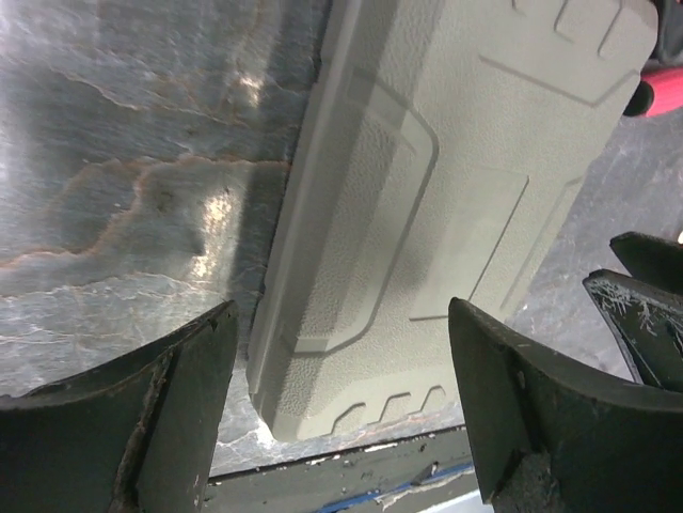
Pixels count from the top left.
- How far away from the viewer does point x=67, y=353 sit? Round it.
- About 15 cm.
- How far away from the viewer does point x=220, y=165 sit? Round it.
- About 15 cm.
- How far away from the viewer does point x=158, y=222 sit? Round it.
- About 15 cm.
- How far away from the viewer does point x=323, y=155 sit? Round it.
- About 12 cm.
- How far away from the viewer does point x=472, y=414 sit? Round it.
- About 12 cm.
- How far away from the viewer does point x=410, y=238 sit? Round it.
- About 14 cm.
